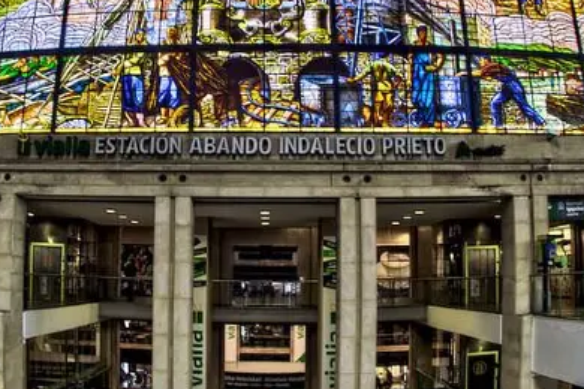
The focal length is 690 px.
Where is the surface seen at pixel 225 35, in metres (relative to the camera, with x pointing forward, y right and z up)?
(23.19, -2.32, 5.50)

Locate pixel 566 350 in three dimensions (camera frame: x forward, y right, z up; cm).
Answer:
(1909, 727, -412)

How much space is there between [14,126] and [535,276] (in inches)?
685

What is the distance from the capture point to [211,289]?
26.5m

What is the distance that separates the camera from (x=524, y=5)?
24.6 metres

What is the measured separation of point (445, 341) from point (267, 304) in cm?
772

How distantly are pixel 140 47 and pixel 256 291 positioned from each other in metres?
9.81

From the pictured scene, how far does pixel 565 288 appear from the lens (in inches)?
783

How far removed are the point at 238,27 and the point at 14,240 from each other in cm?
1032

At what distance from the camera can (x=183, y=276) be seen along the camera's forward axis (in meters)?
21.7

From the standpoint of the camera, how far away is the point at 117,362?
29763 mm

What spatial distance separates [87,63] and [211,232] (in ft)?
30.8

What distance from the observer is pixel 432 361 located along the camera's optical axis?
28964 mm

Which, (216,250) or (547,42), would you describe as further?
(216,250)

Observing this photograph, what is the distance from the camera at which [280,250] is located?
3062 cm

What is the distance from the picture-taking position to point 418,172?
2248 centimetres

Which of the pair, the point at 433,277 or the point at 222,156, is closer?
the point at 222,156

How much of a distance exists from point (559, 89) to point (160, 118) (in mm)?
13647

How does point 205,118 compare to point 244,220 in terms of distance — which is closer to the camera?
point 205,118

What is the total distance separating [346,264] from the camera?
865 inches

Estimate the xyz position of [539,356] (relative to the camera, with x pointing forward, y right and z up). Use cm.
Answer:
(2066, 711, -465)
